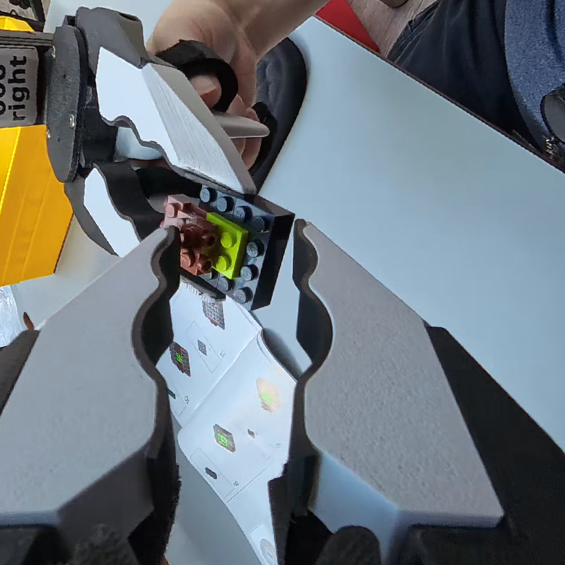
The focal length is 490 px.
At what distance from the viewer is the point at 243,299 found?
152 millimetres

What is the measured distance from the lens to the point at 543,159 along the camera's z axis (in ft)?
1.013

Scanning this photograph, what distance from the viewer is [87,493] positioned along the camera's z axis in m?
0.064

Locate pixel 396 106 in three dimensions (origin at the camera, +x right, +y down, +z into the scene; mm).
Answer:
(78, -127, 357)

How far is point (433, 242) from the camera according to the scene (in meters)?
0.353

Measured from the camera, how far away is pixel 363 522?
6.8 cm

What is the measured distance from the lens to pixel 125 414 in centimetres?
7.5

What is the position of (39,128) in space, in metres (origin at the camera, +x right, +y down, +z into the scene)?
(-0.268, -0.168, 0.509)

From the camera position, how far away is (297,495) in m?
0.079

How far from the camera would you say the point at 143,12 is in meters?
0.508

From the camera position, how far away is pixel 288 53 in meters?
0.393

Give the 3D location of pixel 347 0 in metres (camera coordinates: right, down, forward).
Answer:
(0.146, -0.673, 1.171)
